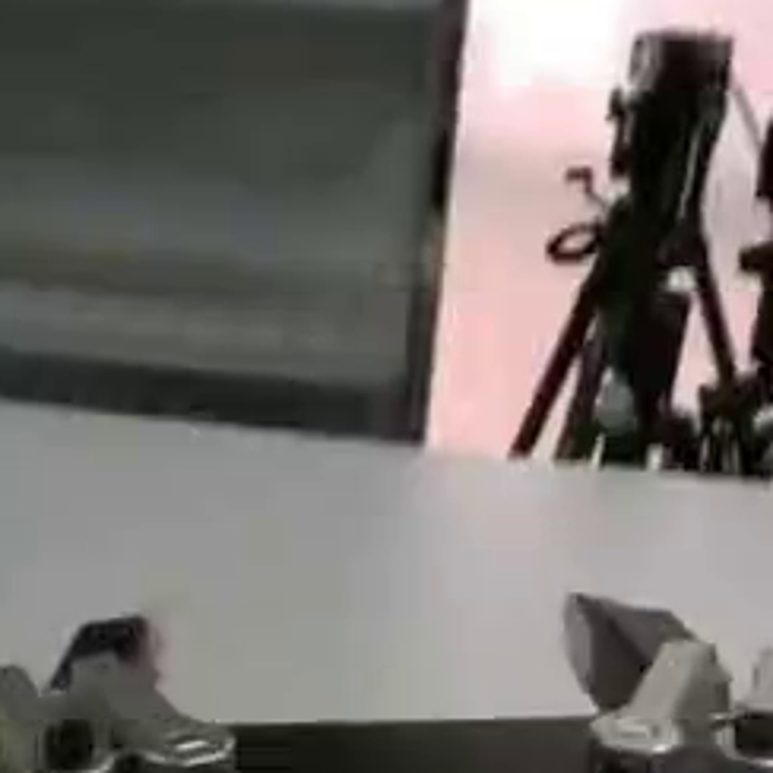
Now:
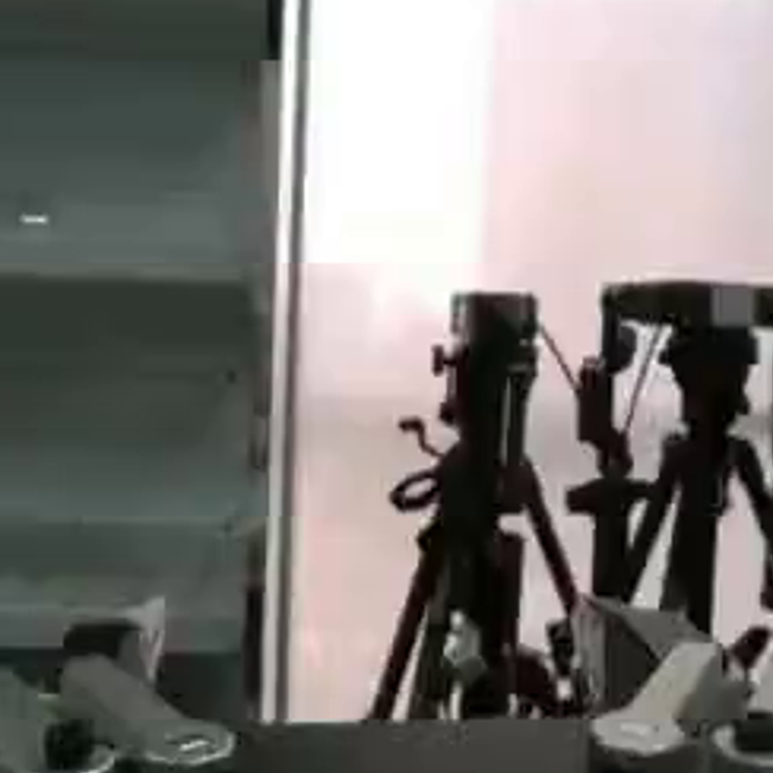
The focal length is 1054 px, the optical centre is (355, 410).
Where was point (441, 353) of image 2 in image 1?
[619, 98]
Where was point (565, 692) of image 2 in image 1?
[706, 449]
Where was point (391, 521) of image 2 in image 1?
[550, 270]
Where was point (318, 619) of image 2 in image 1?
[461, 366]
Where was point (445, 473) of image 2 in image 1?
[606, 227]
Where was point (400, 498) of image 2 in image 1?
[558, 250]
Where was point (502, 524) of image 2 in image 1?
[668, 279]
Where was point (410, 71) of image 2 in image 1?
out of view
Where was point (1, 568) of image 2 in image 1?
[164, 294]
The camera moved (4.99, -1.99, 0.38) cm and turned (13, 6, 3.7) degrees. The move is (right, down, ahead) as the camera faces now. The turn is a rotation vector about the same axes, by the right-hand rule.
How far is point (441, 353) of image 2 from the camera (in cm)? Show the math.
In image 1: (619, 98)
Lens distortion: small
With the camera's turn undone = (619, 98) rotated by (-13, -6, -3.7) degrees = (484, 337)
Parallax in x = 484 − 441 = 43 px
Pixels from centre = 484 − 355 = 129 px
Depth = (focal length × move right − pixels from centre × move ahead) ÷ parallax = (1054 × 4.99 − 129 × 0.38) ÷ 43 = (5259.46 − 49.02) ÷ 43 = 5210.44 ÷ 43 = 121.2 cm
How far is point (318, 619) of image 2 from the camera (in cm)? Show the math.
In image 1: (461, 366)
Lens distortion: small
With the camera's turn undone = (461, 366) rotated by (-13, -6, -3.7) degrees = (355, 604)
Parallax in x = 355 − 318 = 37 px
Pixels from centre = 355 − 355 = 0 px
Depth = (focal length × move right − pixels from centre × move ahead) ÷ parallax = (1054 × 4.99 − 0 × 0.38) ÷ 37 = (5259.46 − 0) ÷ 37 = 5259.46 ÷ 37 = 142.1 cm
